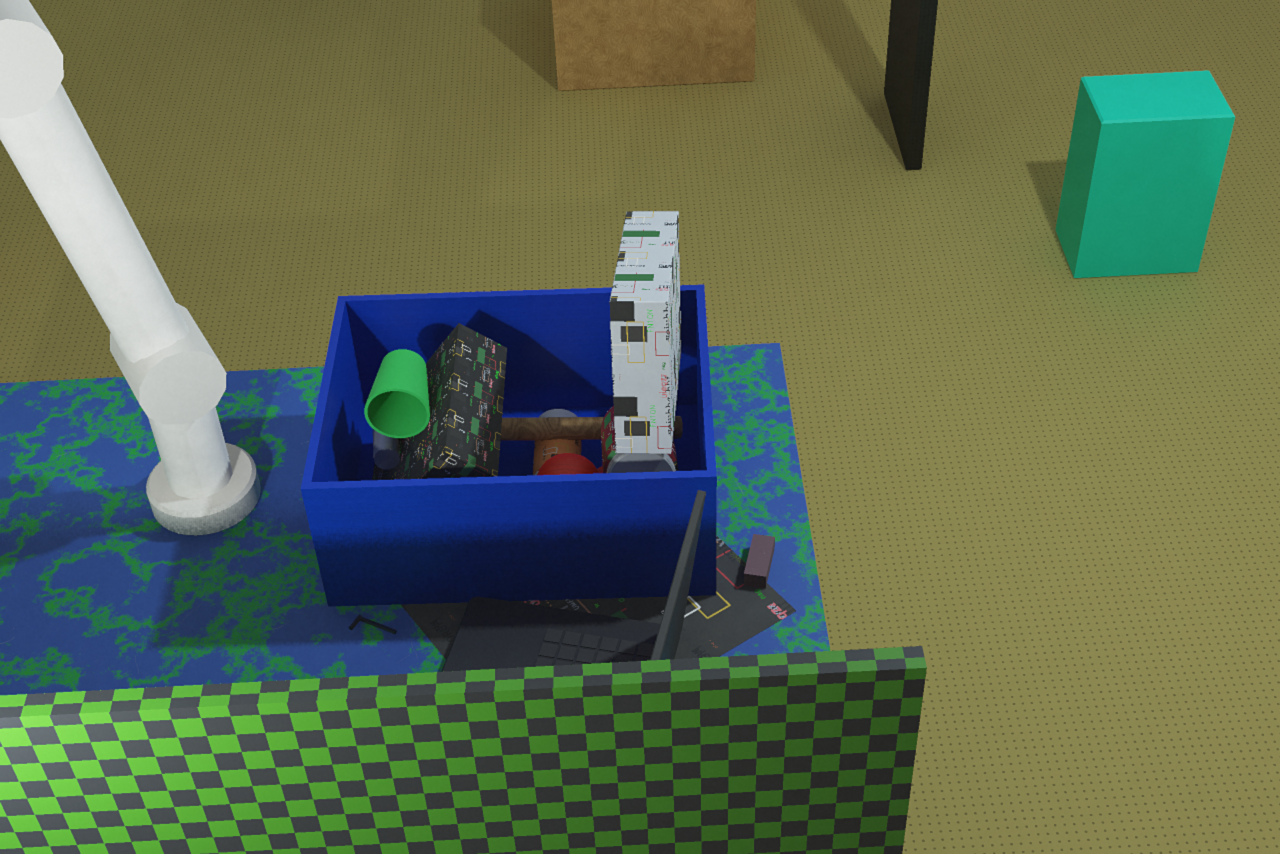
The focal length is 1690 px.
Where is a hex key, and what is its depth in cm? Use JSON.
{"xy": [371, 623], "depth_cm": 171.5}
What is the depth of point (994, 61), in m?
3.738
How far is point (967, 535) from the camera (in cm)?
268.0
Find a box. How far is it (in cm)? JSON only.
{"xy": [646, 332], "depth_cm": 158.8}
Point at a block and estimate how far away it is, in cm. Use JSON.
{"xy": [759, 561], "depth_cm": 174.1}
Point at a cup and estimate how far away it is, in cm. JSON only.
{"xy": [399, 396], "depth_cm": 178.1}
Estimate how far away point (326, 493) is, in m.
1.627
